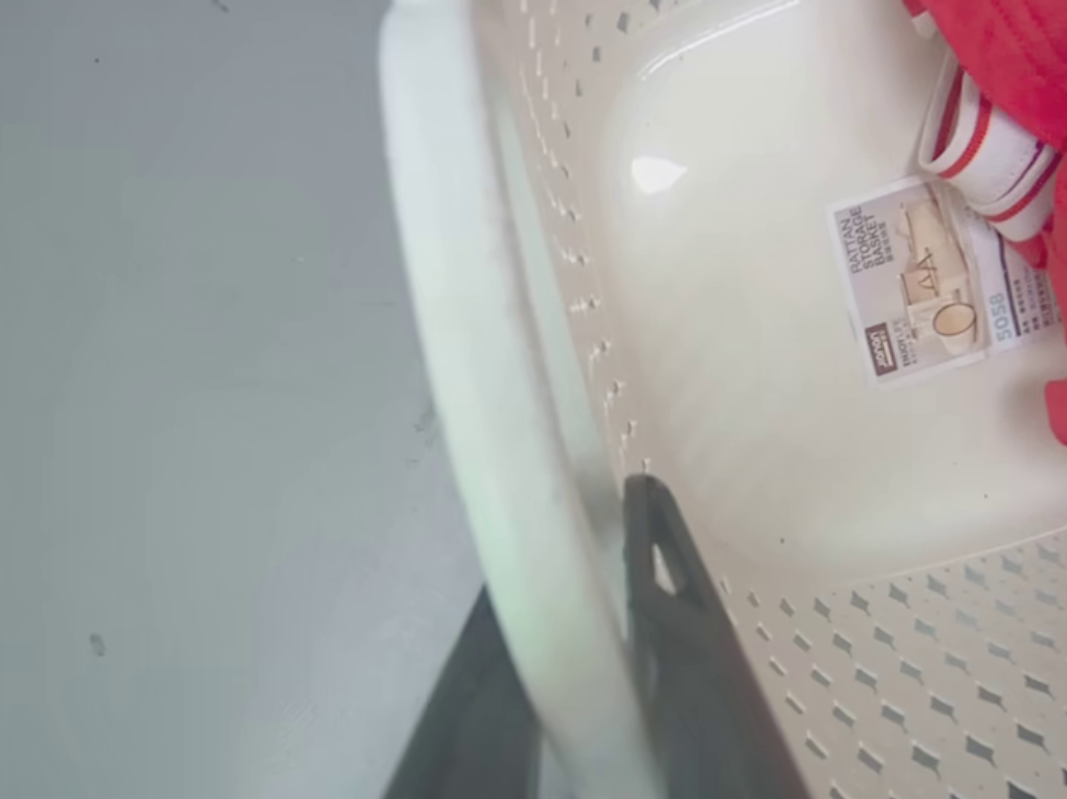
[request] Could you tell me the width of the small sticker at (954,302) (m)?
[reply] 0.059m
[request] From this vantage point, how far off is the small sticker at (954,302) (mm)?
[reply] It's about 270mm away.
